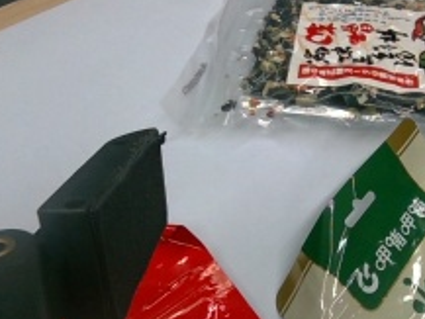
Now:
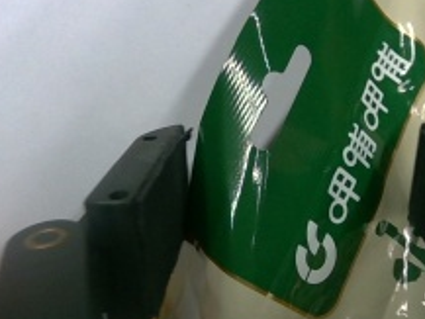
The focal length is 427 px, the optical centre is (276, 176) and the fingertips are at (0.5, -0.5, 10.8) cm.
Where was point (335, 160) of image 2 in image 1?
[381, 240]
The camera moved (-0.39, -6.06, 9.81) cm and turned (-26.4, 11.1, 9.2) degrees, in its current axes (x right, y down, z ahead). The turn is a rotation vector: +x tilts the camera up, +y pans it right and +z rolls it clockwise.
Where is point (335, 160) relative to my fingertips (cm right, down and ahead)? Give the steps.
Match in image 1: (381, 240)
Lens distortion: small
Corrected for the turn = (381, 240) rotated by (26.4, -11.1, -9.2) degrees = (291, 28)
Shift in y = 28 − 160 = -132 px
Pixels from centre = 28 − 176 = -148 px
Depth = (focal length × move down − pixels from centre × move ahead) / shift = (427 × (-6.06) − (-148) × 9.81) / (-132) = (-2587.62 − (-1451.88)) / (-132) = -1135.74 / (-132) = 8.6 cm
Right of the camera = (x − centre x) × depth / focal length = (335 − 276) × 8.6 / 427 = 1.2 cm
Down from the camera = (y − centre y) × depth / focal length = (160 − 176) × 8.6 / 427 = -0.3 cm
Offset = (right, down, depth) − fingertips = (1.2, -0.3, 8.6) − (0.5, -0.5, 10.8) = (0.7, 0.2, -2.2) cm
Between the fingers? yes
